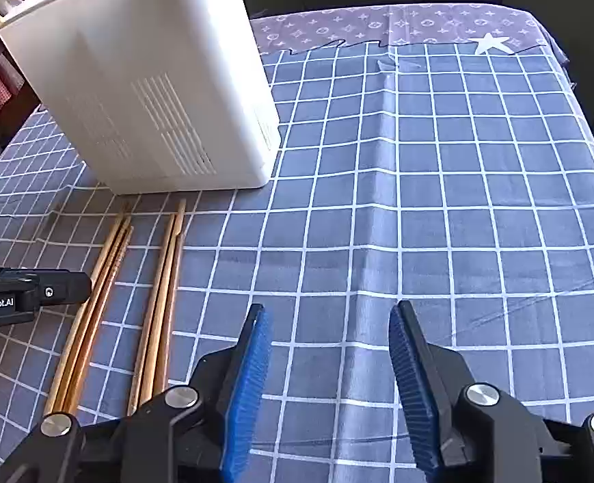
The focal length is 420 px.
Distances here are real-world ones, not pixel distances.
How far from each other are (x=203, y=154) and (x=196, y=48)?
7.5 cm

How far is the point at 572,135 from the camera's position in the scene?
0.754 feet

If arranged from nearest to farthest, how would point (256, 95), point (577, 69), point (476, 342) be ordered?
point (476, 342) → point (256, 95) → point (577, 69)

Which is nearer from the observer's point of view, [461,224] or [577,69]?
[461,224]

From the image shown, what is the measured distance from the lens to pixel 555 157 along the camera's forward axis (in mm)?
224

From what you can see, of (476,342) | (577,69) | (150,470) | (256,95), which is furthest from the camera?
(577,69)

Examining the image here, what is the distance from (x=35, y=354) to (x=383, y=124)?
280mm

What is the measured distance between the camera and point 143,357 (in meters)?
0.21

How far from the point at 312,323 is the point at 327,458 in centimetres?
6.7

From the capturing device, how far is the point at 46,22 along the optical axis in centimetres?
16.9

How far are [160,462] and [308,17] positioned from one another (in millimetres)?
437

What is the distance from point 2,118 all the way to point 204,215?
146.8 cm

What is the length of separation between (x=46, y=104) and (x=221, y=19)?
134mm

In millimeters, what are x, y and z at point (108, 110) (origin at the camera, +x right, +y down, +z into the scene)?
(-112, -75, 222)

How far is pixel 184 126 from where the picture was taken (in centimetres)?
22.5

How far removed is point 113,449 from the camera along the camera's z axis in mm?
70

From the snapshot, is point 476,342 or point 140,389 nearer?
point 476,342

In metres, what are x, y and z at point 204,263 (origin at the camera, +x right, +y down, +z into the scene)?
(-0.054, 0.013, 0.242)

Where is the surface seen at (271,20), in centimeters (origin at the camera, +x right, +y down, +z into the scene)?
(-3.1, -24.0, 41.5)

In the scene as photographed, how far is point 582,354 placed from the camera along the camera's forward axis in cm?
15.8

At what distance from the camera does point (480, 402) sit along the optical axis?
0.240ft

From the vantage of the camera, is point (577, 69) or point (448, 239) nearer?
point (448, 239)

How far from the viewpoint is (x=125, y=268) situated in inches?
10.04
